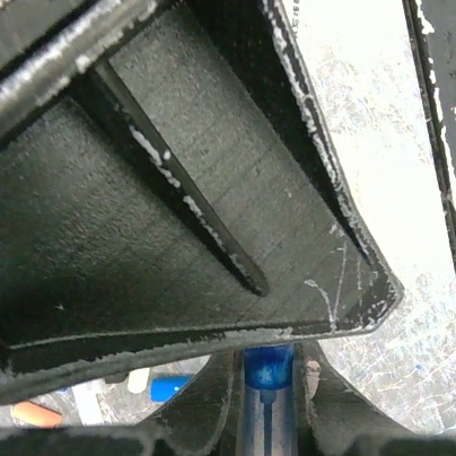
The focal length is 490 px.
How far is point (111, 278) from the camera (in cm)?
7.3
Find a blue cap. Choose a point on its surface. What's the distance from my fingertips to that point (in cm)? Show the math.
Where the fingertips would meet: pixel (270, 333), depth ≈ 14.9 cm
Blue cap: pixel (268, 360), depth ≈ 10.9 cm
Forward = object depth - fingertip depth = 10.9 - 14.9 = -4.0 cm
Right of the fingertips ≈ 0.0 cm
Down from the fingertips ≈ 0.1 cm
Straight-line distance = √(forward² + right² + down²) = √((-4.0)² + 0.0² + 0.1²) = 4.0 cm
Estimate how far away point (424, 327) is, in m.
0.309
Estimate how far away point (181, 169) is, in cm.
7.1
